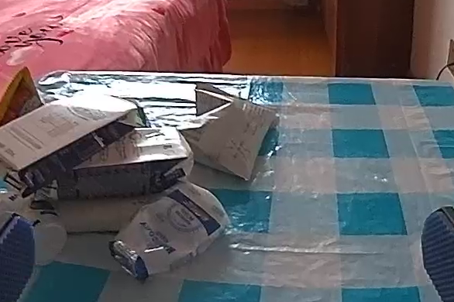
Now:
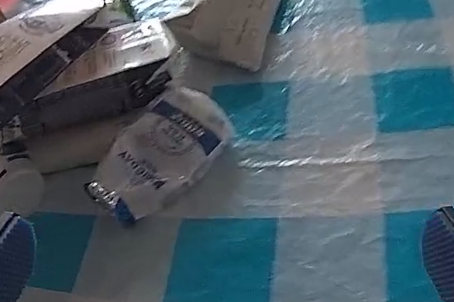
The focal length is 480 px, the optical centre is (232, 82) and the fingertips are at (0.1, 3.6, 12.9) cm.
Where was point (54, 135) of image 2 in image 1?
[80, 203]
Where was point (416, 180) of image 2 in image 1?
[367, 268]
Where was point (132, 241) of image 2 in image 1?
[142, 291]
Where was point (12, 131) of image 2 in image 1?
[48, 191]
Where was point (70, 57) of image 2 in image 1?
[104, 143]
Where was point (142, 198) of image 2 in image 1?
[156, 259]
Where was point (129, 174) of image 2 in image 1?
[147, 240]
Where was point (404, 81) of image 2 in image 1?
[362, 201]
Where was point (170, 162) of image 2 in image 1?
[179, 236]
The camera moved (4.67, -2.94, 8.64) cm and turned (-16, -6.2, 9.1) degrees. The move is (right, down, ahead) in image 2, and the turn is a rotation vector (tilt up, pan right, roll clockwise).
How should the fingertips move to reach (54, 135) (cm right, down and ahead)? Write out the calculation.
Match in image 1: (80, 203)
Lens distortion: large, but it mostly cancels out here
Corrected for the turn = (80, 203) rotated by (16, 6.2, -9.1) degrees = (149, 83)
Parallax in x = 149 - 54 = 95 px
Pixels from centre = 149 - 232 = -83 px
Depth = (focal length * move right - pixels from centre * move ahead) / parallax = (480 * 4.67 - (-83) * 8.64) / 95 = (2241.6 - (-717.12)) / 95 = 2958.72 / 95 = 31.1 cm
Right of the camera ~ -12.2 cm
Down from the camera ~ 3.7 cm
From the fingertips = (right, down, depth) - fingertips = (-12.2, 3.7, 31.1) - (0.1, 3.6, 12.9) = (-12.3, 0.1, 18.2) cm
If I closed now, would that point be between the fingertips? no
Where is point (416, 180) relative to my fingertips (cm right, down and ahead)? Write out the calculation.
Match in image 1: (367, 268)
Lens distortion: too large to triangulate
Depth by eye ~ 24.8 cm
Right of the camera ~ 10.2 cm
Down from the camera ~ 5.4 cm
From the fingertips = (right, down, depth) - fingertips = (10.2, 5.4, 24.8) - (0.1, 3.6, 12.9) = (10.1, 1.8, 11.9) cm
If I closed now, would that point be between the fingertips? no
